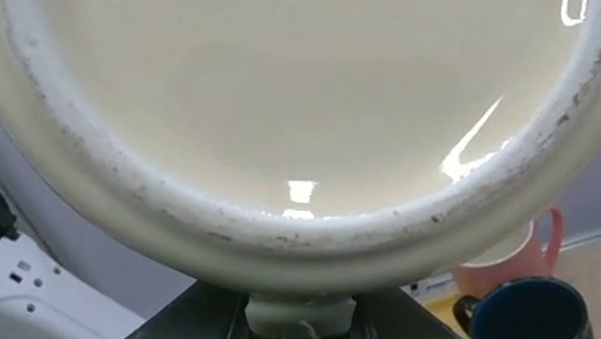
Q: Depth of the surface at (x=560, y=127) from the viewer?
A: 8.6 cm.
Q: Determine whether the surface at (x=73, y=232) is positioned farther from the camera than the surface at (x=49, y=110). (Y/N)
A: Y.
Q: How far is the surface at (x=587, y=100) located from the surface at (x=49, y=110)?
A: 6.7 cm.
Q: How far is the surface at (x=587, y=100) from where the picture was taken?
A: 8.7 cm.
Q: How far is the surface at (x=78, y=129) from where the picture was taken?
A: 8.4 cm.
